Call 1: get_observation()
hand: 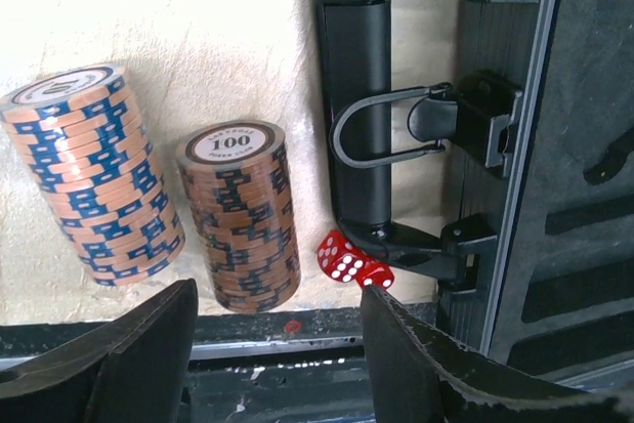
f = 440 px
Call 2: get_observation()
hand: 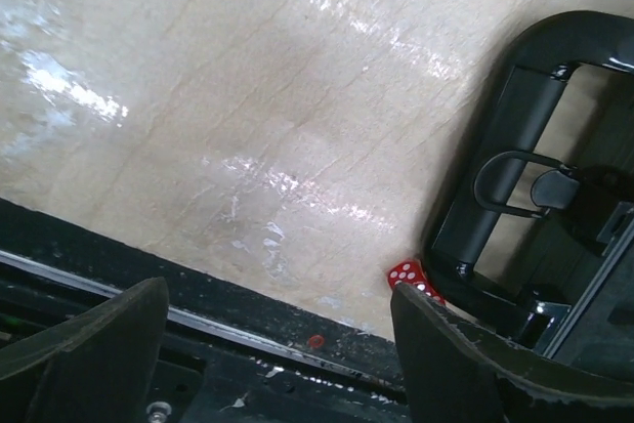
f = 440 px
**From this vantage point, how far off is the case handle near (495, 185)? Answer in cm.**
Approximately 19.2 cm.

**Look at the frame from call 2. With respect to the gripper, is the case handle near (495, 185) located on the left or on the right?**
Right for the case handle near (495, 185).

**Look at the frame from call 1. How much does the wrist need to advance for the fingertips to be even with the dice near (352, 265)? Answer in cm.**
It's 4.3 cm.

